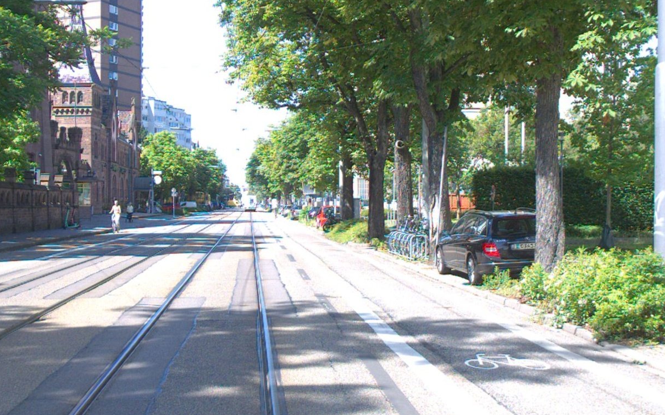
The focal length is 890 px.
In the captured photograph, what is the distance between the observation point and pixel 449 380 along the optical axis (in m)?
7.85

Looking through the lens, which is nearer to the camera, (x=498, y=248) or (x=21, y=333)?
(x=21, y=333)

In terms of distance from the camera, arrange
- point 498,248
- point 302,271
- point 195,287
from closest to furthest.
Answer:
1. point 195,287
2. point 498,248
3. point 302,271

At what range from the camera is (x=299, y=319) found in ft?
37.7

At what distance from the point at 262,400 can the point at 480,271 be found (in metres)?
11.7

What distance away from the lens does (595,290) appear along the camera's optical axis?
11420 mm

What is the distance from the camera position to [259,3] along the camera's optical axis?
29580 millimetres

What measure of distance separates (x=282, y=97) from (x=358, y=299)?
97.7 feet

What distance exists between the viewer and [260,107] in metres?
41.7

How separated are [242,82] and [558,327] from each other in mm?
32597

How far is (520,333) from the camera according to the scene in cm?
1083

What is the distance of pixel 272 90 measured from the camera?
41713 millimetres

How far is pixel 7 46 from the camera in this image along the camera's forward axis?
111 feet

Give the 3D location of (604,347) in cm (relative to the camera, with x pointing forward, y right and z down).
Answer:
(1033, 307, 151)

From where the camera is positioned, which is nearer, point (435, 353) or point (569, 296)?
point (435, 353)

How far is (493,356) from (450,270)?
11951mm

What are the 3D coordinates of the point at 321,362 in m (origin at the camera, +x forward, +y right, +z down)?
(8.60, -0.11, 1.42)

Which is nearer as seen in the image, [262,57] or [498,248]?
[498,248]

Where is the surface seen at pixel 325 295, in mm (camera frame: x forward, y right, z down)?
(14760, -118, 1393)

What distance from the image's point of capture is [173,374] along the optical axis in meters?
7.79

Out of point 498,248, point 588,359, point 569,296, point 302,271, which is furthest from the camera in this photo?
point 302,271

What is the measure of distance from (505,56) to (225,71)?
2969 centimetres

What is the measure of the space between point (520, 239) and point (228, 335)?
8828mm
